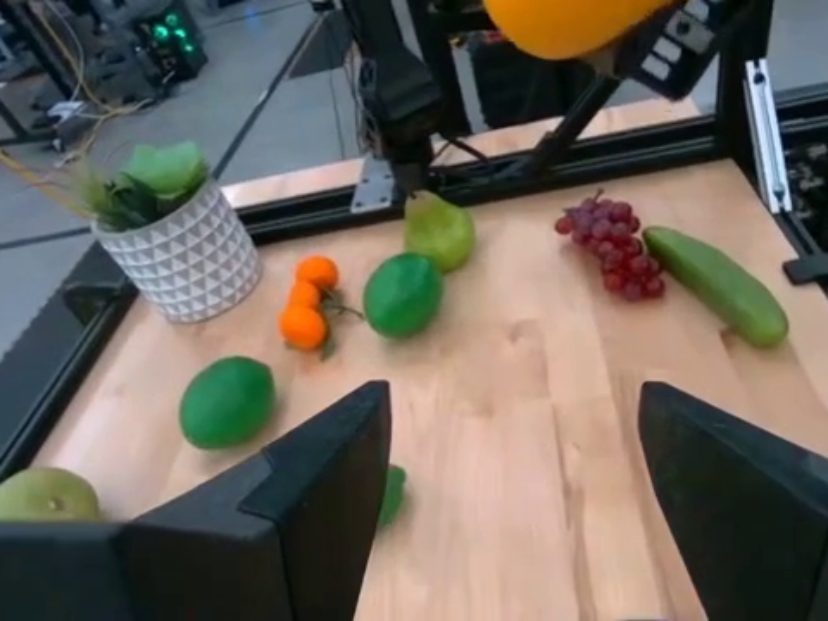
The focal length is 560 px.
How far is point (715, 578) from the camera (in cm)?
8.2
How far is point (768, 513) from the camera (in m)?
0.069
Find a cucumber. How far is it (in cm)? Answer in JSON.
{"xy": [708, 273], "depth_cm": 45.8}
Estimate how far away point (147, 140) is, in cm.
362.6
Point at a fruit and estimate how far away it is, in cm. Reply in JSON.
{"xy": [228, 399], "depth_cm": 44.6}
